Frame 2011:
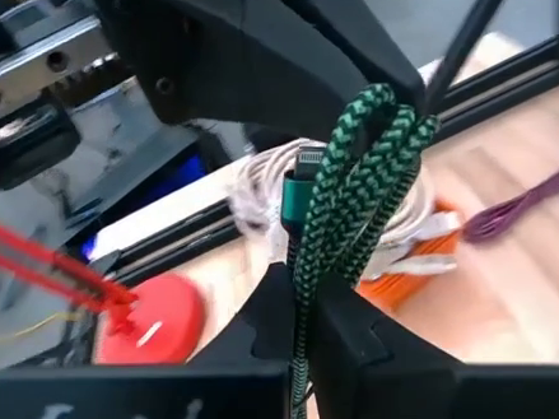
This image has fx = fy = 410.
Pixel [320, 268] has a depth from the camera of 0.10 m.
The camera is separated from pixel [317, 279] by 0.09 m.
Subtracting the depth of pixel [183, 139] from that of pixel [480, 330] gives -0.89 m.
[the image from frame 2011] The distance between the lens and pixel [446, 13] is 2.34 m.
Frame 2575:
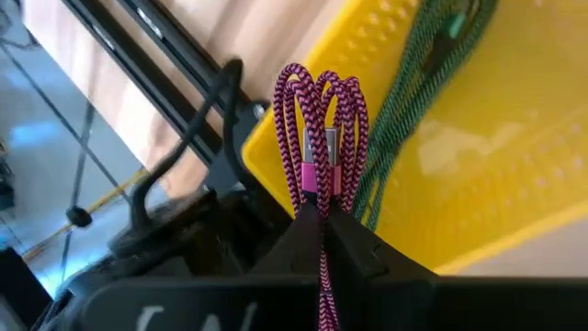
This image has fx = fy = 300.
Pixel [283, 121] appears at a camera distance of 0.11 m.
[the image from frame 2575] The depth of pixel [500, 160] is 0.16 m.
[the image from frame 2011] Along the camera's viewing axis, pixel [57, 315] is 2.10 m out.
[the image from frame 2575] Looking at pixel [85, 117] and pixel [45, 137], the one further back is pixel [45, 137].
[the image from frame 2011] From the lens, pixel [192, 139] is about 1.24 m away.
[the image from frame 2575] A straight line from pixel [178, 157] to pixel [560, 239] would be 0.23 m long.
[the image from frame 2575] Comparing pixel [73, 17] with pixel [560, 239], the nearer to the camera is pixel [560, 239].
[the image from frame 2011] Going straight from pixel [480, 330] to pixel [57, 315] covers 2.24 m.
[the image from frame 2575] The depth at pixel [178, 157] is 0.18 m.
